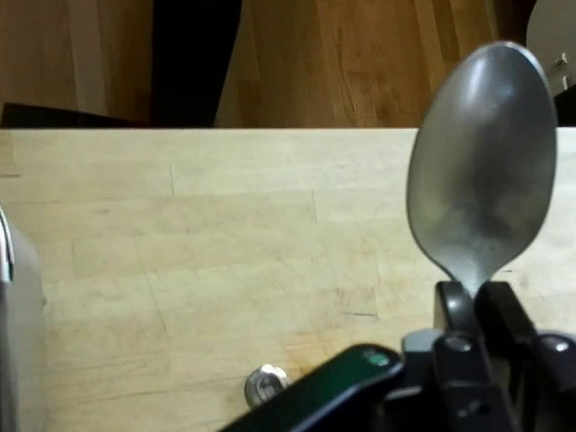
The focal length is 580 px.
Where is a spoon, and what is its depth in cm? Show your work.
Pixel: (482, 155)
Edge pixels: (412, 151), (554, 182)
Size in pixels = √((554 - 412)² + (182 - 151)²) = 145 px
Physical size ≈ 4.4 cm
Depth = focal length · physical size / size in pixels = 580 · 4.4 / 145 = 17.6 cm
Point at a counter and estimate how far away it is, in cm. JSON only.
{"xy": [187, 288], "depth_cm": 35.7}
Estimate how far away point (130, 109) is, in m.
1.27
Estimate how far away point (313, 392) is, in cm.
10.8
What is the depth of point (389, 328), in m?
0.40
